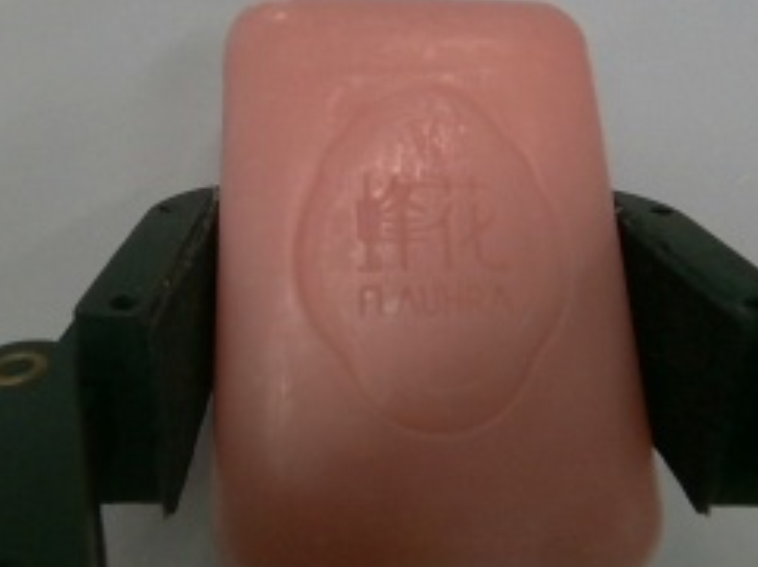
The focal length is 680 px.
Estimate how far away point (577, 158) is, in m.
0.085
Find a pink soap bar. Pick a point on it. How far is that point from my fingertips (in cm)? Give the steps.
Where the fingertips would meet: pixel (393, 246), depth ≈ 11.4 cm
Pink soap bar: pixel (433, 452), depth ≈ 7.4 cm
Forward = object depth - fingertip depth = 7.4 - 11.4 = -4.0 cm
Right of the fingertips ≈ 0.1 cm
Down from the fingertips ≈ 2.0 cm
Straight-line distance = sqrt(forward^2 + right^2 + down^2) = sqrt((-4.0)^2 + 0.1^2 + 2.0^2) = 4.5 cm
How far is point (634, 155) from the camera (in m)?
0.120
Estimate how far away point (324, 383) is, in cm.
7.5
